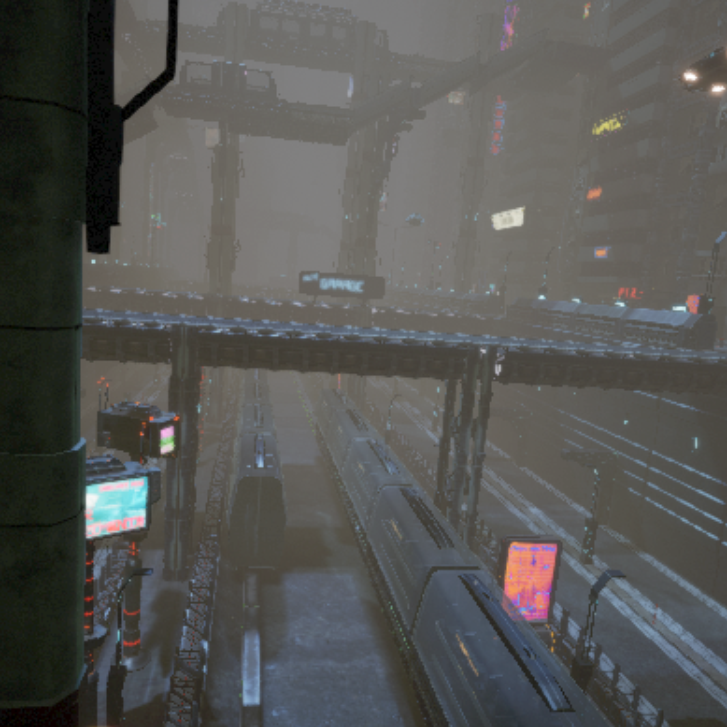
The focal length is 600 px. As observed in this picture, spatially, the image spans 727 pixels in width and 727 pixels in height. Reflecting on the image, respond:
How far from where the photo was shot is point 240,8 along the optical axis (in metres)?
70.0

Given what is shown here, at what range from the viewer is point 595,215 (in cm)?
6141

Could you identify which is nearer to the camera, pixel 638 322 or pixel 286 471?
pixel 638 322

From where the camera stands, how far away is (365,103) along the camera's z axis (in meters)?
58.7

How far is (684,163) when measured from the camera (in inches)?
2105

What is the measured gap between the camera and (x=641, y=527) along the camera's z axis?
36.5 m

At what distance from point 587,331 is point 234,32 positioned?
54.5 m

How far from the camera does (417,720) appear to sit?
21506 mm

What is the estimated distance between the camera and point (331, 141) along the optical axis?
60.1m

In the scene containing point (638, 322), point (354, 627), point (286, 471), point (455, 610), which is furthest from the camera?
point (286, 471)

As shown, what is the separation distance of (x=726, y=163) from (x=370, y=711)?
48.4 m

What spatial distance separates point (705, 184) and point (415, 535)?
4263 cm

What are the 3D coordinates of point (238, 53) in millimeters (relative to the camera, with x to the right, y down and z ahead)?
(-14889, -36462, 70645)

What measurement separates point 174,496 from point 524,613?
16.8 m

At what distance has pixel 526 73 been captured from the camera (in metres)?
68.2

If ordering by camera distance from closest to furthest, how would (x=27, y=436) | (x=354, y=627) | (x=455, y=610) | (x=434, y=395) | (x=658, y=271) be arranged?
1. (x=27, y=436)
2. (x=455, y=610)
3. (x=354, y=627)
4. (x=658, y=271)
5. (x=434, y=395)

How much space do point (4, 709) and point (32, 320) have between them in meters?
3.64

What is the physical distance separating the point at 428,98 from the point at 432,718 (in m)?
56.5

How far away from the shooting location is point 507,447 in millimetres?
55321

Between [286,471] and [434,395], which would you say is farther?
[434,395]

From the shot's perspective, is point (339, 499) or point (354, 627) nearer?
point (354, 627)

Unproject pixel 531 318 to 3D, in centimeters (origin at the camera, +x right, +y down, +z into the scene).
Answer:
(1459, -386, 5307)

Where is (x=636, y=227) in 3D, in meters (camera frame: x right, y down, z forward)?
(24.30, -12.15, 54.96)
